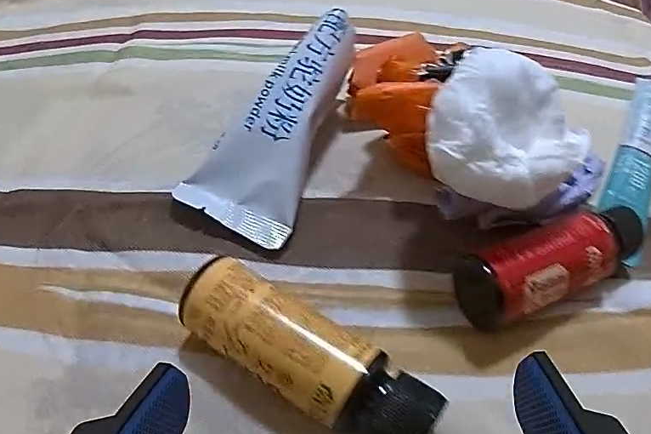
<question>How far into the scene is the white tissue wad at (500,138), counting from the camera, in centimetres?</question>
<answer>13.3</answer>
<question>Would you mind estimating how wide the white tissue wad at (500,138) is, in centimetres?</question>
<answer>4.3</answer>
